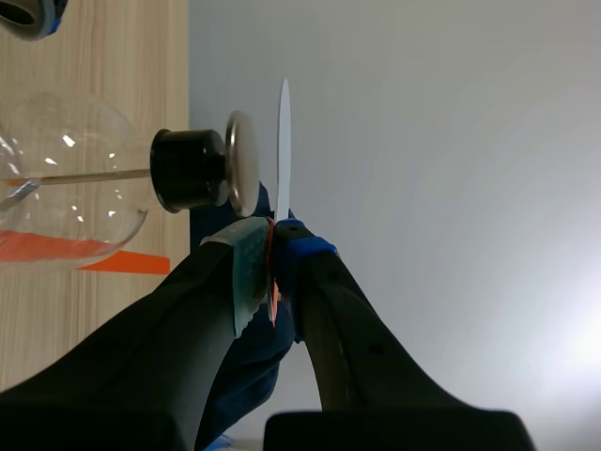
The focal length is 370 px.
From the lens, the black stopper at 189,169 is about 15.9 cm away.
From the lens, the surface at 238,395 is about 58.0 cm away.
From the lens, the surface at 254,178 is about 17.9 cm away.
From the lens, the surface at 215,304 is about 8.7 cm away.
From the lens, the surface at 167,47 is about 45.9 cm away.
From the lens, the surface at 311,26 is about 83.6 cm away.
